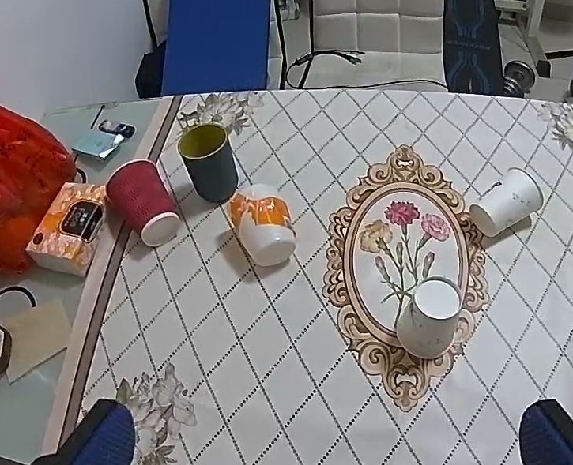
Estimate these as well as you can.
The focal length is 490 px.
From where this photo was taken, how far away is the orange-and-white cup near [264, 228]? Give it in cm. A rough figure will do. -> approximately 61 cm
Give the depth of the white paper cup near [430, 316] relative to the camera. Give it in cm. A rough figure will do. -> approximately 48 cm
The orange box near [69, 228] closer than 100 cm to the lens? Reply YES or NO. -> YES
Say the depth of the patterned table near [492, 424]. Give it in cm. A rough figure will do. -> approximately 48 cm
What distance separates the red cup near [141, 202] from the camera? Give it in cm. A rough figure will do. -> approximately 66 cm
How far is the dark green cup near [209, 163] from where the picture was taken? Give it in cm. A rough figure will do. -> approximately 66 cm
